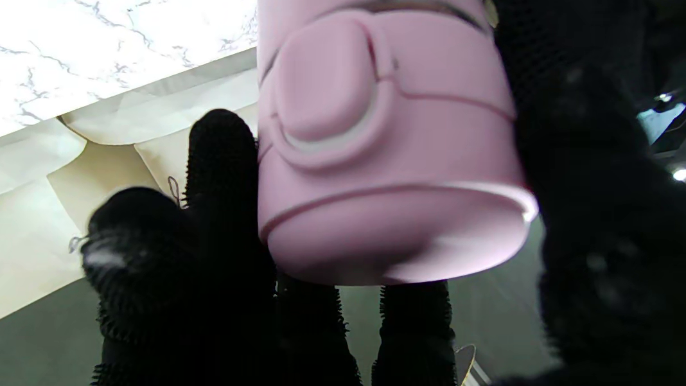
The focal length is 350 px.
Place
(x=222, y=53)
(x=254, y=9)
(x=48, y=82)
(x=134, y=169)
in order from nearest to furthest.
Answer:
(x=48, y=82)
(x=254, y=9)
(x=222, y=53)
(x=134, y=169)

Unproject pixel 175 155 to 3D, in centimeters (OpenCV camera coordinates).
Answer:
(-27.4, -6.1, 55.5)

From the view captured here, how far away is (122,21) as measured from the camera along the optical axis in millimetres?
296

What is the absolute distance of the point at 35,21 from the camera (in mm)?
242

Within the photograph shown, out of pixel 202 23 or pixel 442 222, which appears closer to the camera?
pixel 442 222

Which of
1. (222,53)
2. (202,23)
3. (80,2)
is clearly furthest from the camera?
(222,53)

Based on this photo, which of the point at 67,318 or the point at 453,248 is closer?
the point at 453,248

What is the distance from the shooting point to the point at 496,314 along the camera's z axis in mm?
843

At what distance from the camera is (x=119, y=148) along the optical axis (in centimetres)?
51.3

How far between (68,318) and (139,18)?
0.389 meters

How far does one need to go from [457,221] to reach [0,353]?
1.853 feet

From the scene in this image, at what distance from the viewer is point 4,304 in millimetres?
393

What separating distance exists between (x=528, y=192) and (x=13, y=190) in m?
0.592

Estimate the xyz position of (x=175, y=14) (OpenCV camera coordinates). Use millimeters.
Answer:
(-162, -172, 329)

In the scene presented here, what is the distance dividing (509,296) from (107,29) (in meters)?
0.941

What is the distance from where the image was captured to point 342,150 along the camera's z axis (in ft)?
0.223

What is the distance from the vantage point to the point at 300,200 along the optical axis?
0.071 meters

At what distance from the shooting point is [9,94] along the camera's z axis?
11.46 inches

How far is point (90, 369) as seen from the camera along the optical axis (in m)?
0.425

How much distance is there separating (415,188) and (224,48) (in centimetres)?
45.4

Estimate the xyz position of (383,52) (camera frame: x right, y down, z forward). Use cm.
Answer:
(0.8, -2.7, 7.0)

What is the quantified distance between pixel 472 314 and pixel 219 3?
76.7 centimetres

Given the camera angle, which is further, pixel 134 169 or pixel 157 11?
pixel 134 169
